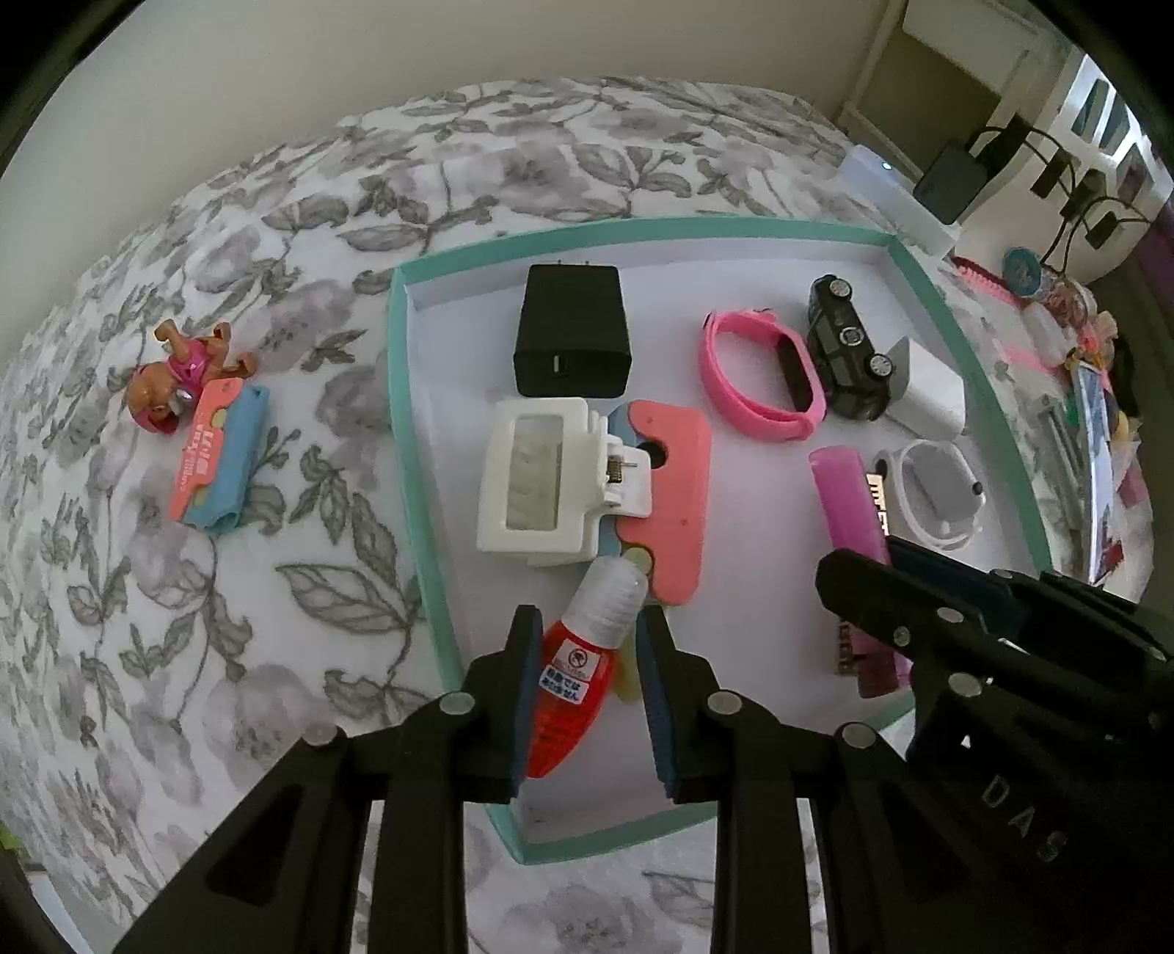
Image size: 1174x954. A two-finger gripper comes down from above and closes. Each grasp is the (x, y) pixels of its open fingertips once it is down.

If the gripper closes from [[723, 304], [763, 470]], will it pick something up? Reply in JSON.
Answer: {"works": true}

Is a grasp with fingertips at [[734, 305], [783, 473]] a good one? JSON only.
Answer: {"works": true}

